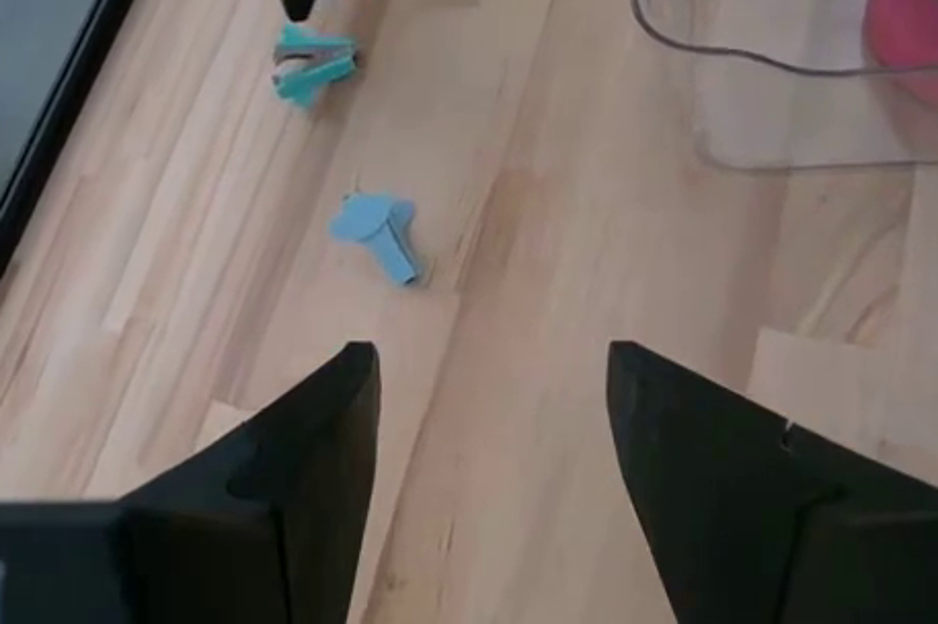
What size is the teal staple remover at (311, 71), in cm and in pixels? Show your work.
True span ≈ 4.8 cm
Edges: (302, 105), (321, 35)
Span in the image = √((321 - 302)² + (105 - 35)²) = 73 px
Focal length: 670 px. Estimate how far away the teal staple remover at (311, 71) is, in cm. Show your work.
Depth = focal length · true span / span in the image = 670 · 4.8 / 73 = 44.1 cm
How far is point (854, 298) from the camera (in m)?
0.271
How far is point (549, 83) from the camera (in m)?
0.367
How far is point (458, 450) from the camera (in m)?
0.317
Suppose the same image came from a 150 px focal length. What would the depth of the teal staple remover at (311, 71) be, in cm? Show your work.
Depth = focal length · true span / span in the image = 150 · 4.8 / 73 = 9.9 cm
